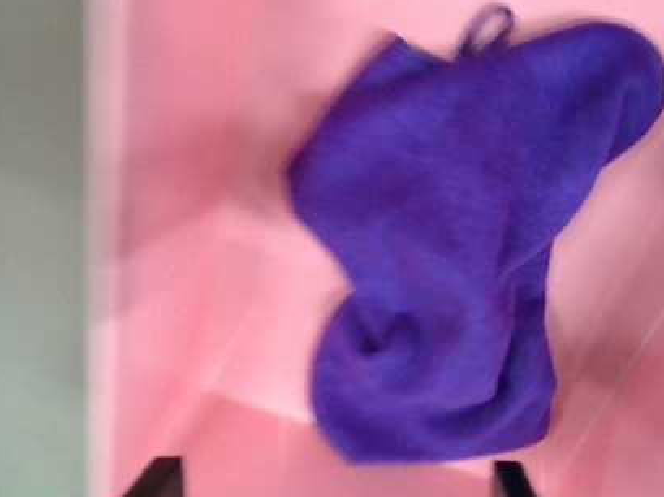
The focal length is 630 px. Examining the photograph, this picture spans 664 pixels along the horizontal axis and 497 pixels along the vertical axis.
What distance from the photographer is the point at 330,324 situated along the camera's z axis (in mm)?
328

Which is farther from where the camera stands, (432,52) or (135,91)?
(432,52)

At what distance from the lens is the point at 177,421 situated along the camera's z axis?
0.357 m

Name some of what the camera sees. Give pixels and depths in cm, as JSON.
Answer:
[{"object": "cloth", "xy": [471, 270], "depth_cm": 25.9}]

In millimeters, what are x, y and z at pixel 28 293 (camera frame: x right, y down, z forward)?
(-174, 26, 375)

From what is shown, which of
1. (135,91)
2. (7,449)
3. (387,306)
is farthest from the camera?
(7,449)

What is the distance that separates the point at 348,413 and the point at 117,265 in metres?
0.178

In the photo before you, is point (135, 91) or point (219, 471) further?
point (219, 471)

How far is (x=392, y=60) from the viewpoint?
0.835ft

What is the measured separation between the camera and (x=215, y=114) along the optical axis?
10.45 inches

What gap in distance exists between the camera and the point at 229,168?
30.4 centimetres

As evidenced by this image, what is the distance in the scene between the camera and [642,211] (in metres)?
0.270

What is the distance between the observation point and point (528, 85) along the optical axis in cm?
23.3

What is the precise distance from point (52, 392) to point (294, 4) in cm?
29.7

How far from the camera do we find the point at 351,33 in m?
0.260

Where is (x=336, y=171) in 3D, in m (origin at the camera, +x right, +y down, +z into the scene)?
(0.002, -0.032, 0.263)

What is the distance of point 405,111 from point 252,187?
9.4cm

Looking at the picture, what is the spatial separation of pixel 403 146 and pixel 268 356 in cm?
16.4
